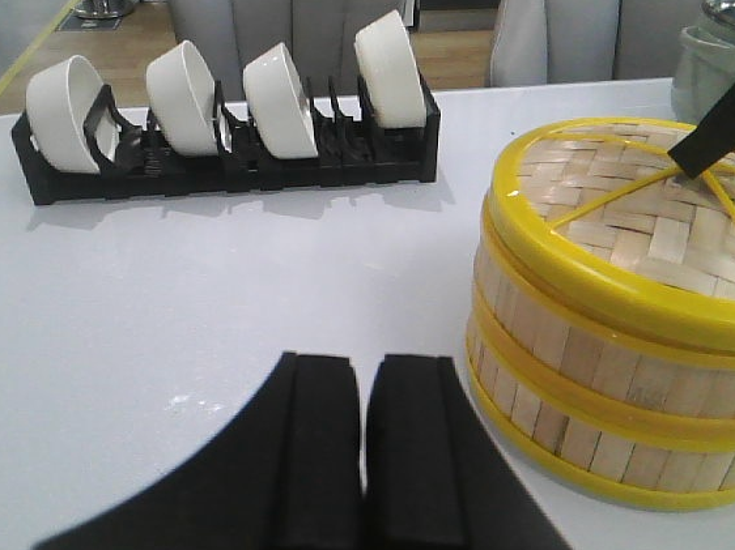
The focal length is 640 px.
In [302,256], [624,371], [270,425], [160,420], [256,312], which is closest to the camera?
[270,425]

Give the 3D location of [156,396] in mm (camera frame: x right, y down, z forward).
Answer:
(-144, 83, 441)

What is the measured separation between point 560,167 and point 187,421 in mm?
287

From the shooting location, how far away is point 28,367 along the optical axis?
46.2 cm

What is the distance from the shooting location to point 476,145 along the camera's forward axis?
0.728 m

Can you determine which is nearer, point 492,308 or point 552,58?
point 492,308

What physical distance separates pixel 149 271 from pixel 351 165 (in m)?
0.224

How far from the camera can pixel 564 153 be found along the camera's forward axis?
399mm

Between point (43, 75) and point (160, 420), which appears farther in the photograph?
point (43, 75)

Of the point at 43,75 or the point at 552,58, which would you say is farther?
the point at 552,58

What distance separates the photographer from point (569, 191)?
0.367 m

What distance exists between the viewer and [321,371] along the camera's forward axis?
0.108 meters

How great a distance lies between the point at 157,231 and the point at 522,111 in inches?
18.38

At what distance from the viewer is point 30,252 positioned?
56.8cm

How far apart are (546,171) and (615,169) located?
0.130 feet

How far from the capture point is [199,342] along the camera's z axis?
1.580 feet

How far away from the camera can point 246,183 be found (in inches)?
25.27

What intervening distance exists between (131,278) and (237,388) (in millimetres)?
161

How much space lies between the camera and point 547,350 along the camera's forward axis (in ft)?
1.160

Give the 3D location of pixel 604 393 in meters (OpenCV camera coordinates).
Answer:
(0.124, 0.062, 0.341)

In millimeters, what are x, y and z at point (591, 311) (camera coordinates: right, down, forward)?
(111, 18, 321)

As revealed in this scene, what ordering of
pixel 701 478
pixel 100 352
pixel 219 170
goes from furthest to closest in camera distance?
pixel 219 170 > pixel 100 352 > pixel 701 478

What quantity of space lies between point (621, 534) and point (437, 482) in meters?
0.333
